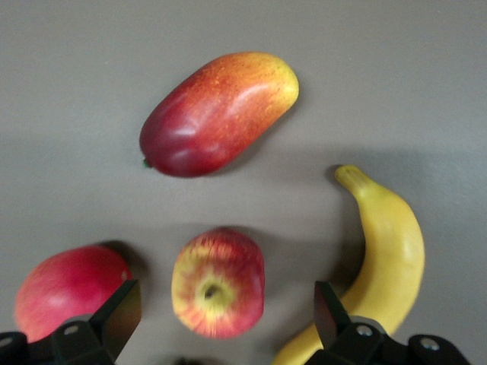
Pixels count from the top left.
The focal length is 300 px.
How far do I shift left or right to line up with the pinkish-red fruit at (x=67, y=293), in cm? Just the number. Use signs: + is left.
11.1
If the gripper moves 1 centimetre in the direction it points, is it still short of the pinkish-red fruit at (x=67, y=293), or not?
Yes.
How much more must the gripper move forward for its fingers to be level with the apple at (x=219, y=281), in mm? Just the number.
28
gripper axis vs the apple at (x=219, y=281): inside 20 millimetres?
Yes.
